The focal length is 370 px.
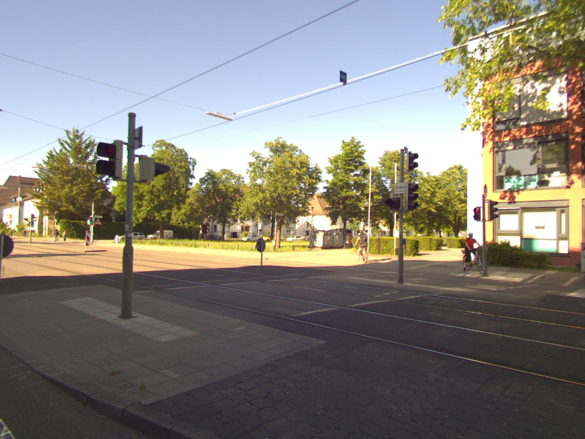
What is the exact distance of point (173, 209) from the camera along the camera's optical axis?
47.0m

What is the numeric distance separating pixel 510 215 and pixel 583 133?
4864 millimetres

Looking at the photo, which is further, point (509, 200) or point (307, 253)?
point (307, 253)

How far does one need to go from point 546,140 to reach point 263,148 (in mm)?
18785

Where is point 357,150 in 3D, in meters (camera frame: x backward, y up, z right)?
(-37.20, 6.61, 6.38)

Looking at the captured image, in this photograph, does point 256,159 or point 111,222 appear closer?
point 256,159

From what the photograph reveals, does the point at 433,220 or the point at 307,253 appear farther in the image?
the point at 433,220

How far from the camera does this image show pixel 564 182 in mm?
19135

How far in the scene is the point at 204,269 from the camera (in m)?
13.8

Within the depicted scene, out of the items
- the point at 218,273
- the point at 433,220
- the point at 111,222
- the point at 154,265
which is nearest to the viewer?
the point at 218,273

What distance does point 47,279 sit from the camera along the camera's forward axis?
9.71 m

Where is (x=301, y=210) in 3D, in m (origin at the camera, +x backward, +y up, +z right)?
(-30.29, 0.69, 0.68)

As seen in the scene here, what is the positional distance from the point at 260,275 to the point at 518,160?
21636 mm

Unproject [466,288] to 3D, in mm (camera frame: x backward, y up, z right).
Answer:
(-11138, -1929, 5033)

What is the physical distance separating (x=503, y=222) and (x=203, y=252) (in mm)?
20683

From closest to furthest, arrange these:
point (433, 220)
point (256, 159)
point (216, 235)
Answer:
point (256, 159)
point (433, 220)
point (216, 235)

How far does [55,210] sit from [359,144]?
154ft

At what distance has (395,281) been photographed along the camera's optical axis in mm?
12362

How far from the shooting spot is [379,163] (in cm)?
4404

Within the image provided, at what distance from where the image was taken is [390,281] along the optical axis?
1240 centimetres

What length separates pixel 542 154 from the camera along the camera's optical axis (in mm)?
24094

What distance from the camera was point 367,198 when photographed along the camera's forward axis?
3744 centimetres

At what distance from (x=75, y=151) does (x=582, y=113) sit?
200 ft
